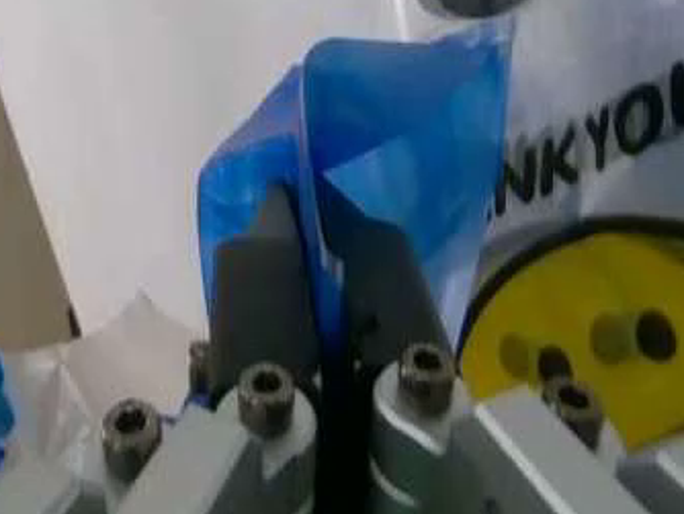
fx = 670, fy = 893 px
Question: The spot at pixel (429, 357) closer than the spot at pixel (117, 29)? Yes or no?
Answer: Yes

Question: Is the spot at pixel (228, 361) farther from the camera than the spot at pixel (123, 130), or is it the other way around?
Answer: The spot at pixel (123, 130) lies farther out.

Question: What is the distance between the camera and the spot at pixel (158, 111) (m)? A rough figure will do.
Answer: The depth is 0.57 meters.

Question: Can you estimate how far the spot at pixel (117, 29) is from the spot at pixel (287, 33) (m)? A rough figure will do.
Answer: ~0.24 meters

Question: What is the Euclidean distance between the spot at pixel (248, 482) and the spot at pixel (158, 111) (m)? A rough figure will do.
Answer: It's about 0.53 meters.

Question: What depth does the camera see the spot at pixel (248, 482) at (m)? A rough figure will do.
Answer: I'd say 0.08 meters.

